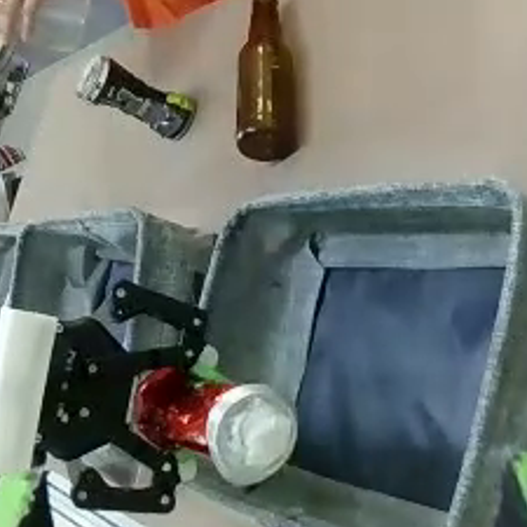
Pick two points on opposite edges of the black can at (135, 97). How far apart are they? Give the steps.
True size: about 13.9 cm
Edges: (84, 72), (191, 126)
Size in the image = sqrt((191 - 84)^2 + (126 - 72)^2) = 120 px
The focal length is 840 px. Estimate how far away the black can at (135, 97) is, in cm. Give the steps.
Depth = focal length * true size / size in the image = 840 * 13.9 / 120 = 97.3 cm
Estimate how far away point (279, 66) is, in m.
0.796
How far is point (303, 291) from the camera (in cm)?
67.4
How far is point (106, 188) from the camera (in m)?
1.086
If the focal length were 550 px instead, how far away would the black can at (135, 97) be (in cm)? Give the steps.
Depth = focal length * true size / size in the image = 550 * 13.9 / 120 = 63.7 cm
